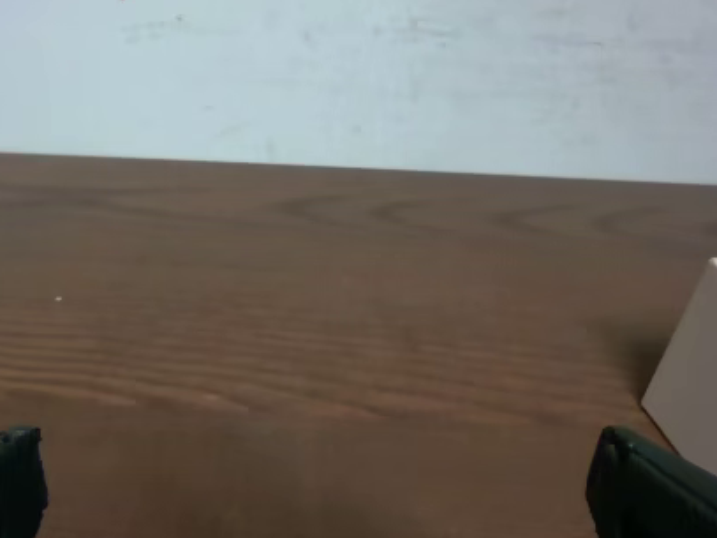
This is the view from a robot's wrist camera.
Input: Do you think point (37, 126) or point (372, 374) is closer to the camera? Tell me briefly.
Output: Between point (37, 126) and point (372, 374), the lens is nearest to point (372, 374).
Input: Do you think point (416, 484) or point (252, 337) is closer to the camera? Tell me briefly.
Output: Between point (416, 484) and point (252, 337), the lens is nearest to point (416, 484).
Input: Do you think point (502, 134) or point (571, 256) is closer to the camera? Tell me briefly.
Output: Between point (502, 134) and point (571, 256), the lens is nearest to point (571, 256).
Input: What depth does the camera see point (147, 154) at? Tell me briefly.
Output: The distance from the camera to point (147, 154) is 58.1 cm.
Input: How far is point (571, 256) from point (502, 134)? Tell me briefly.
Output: The distance from point (571, 256) to point (502, 134) is 16.4 cm.
